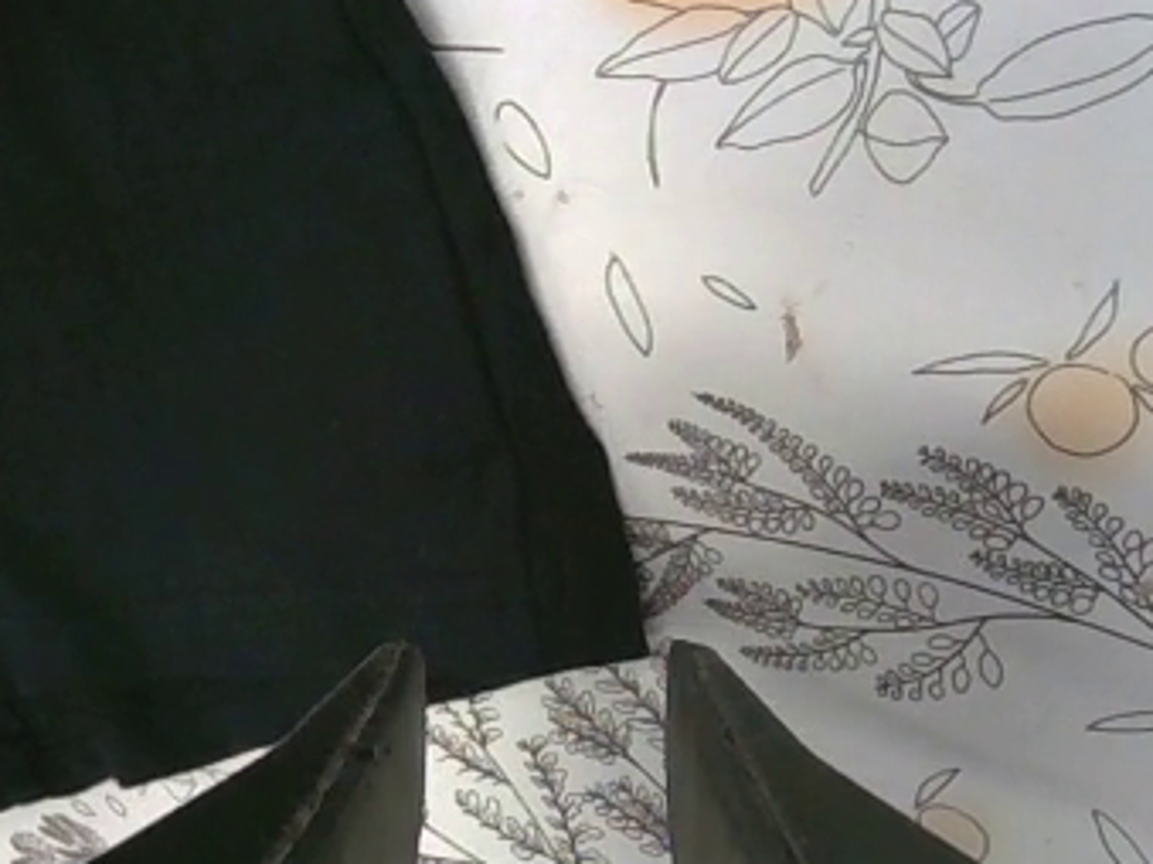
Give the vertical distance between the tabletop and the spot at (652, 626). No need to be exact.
It's 0 centimeters up.
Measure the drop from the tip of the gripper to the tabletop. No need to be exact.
I'd estimate 4 centimeters.
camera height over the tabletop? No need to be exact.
The camera is at 15 centimeters.
